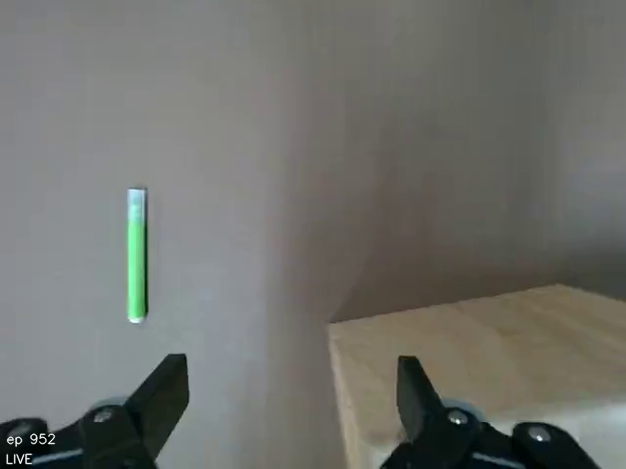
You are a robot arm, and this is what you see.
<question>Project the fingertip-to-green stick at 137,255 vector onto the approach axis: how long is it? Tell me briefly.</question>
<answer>20.9 cm or so.</answer>
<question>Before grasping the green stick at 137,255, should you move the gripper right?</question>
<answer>No.</answer>
